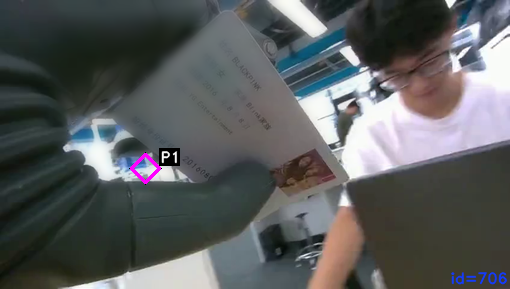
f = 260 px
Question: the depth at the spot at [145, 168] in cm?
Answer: 61.8 cm

